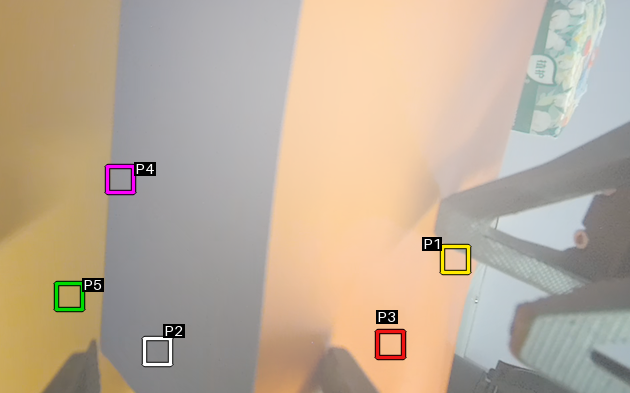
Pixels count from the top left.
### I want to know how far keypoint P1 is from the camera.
It's roughly 19.4 cm from the lens.

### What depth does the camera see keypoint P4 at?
The depth is 12.3 cm.

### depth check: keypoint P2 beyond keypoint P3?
no

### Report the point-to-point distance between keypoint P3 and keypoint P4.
Straight line: 9.1 cm.

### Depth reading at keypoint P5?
Roughly 12.9 cm.

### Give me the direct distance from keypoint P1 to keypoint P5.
Approximately 14.0 cm.

